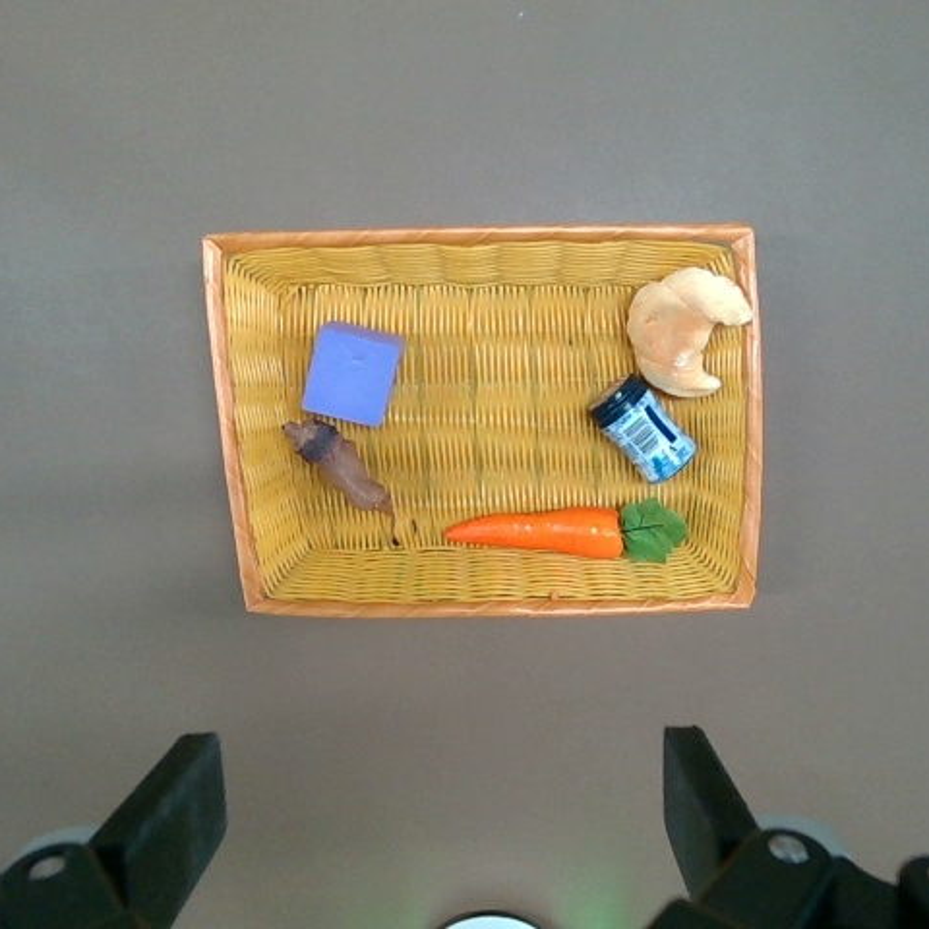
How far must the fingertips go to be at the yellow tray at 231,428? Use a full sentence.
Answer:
The Euclidean distance from the gripper fingertips to the yellow tray at 231,428 is 430 millimeters.
